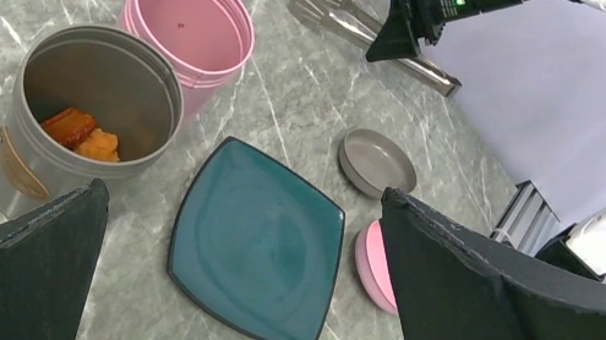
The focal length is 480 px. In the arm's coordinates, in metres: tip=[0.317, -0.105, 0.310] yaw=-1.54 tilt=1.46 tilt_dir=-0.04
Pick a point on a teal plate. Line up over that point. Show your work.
Teal plate: pixel (256, 240)
Spot straight below the gripper: (57, 335)
Offset right in the image ~ 0.169 m
Offset up in the image ~ 0.107 m
Image right, in the arm's axes = (cos(yaw), sin(yaw)) = (cos(-1.54), sin(-1.54)) = (0.031, -1.000)
Image up, in the arm's axes = (-sin(yaw), cos(yaw)) = (1.000, 0.031)
Move = offset right * image right + offset up * image up = 0.169 * (0.031, -1.000) + 0.107 * (1.000, 0.031) = (0.112, -0.166) m
Goal = tip + move = (0.317, -0.105) + (0.112, -0.166) = (0.429, -0.271) m
Distance to move = sqrt(0.112**2 + (-0.166)**2) = 0.200 m
Lined up before moving (within 0.02 m)? 0.200 >= 0.02, so no
